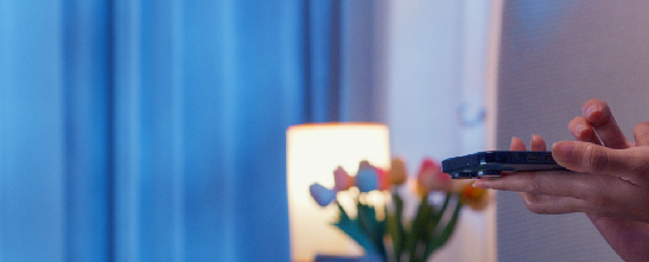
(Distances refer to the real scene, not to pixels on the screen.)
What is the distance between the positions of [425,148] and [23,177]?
103cm

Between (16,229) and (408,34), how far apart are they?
112 cm

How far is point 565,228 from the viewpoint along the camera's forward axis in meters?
1.45

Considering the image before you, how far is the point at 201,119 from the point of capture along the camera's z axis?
101 inches

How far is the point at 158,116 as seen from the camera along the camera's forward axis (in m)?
2.50

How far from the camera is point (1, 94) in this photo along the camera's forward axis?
236cm

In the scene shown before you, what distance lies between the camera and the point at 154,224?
2.49 meters

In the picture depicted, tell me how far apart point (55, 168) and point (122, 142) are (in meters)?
0.16

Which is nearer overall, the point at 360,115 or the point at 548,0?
the point at 548,0

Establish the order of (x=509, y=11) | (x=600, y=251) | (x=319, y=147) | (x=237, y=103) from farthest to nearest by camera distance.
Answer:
1. (x=237, y=103)
2. (x=319, y=147)
3. (x=509, y=11)
4. (x=600, y=251)

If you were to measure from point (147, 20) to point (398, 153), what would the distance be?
29.5 inches

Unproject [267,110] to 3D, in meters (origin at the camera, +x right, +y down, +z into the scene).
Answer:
(-0.14, -0.05, 2.64)

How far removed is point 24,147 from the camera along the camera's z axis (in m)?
2.39

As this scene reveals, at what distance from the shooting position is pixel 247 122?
263cm

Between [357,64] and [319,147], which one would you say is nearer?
[319,147]

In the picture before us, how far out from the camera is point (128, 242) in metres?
2.45

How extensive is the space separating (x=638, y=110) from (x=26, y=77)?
1502 mm

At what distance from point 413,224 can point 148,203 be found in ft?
2.17

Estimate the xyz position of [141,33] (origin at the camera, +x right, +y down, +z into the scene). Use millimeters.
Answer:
(-427, -230, 2515)

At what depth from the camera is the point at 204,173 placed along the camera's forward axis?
2571 mm

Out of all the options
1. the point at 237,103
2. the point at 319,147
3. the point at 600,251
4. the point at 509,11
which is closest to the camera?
the point at 600,251

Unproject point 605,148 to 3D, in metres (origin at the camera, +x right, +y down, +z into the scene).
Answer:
(0.20, 0.01, 0.70)

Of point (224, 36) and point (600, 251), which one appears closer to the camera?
point (600, 251)
